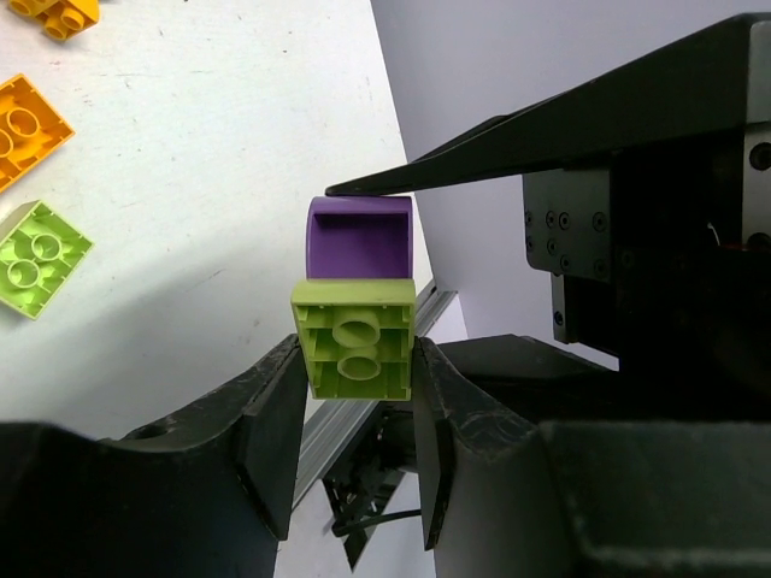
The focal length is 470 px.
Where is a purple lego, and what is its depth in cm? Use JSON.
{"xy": [357, 235], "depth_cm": 14.8}
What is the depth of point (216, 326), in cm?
33.3
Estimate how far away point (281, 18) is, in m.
0.41
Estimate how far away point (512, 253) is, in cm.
66.2
